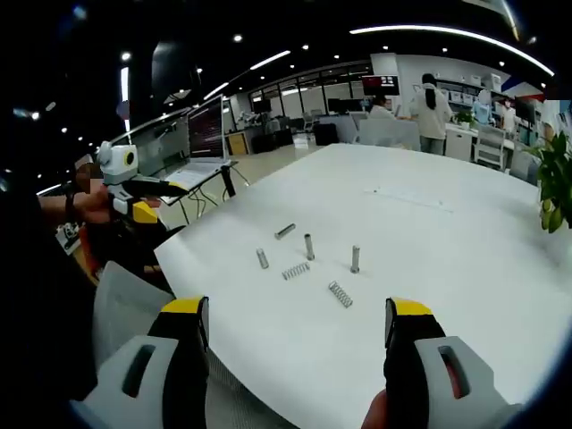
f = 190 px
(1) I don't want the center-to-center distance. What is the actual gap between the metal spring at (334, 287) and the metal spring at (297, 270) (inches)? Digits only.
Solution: 2.5
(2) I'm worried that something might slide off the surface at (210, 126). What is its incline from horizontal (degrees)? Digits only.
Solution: 79
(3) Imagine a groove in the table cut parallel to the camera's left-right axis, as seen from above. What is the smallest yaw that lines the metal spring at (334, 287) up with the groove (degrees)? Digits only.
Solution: 64
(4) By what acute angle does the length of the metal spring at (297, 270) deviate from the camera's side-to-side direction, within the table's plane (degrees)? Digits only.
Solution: 22
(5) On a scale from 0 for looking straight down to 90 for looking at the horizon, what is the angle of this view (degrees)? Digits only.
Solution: 59
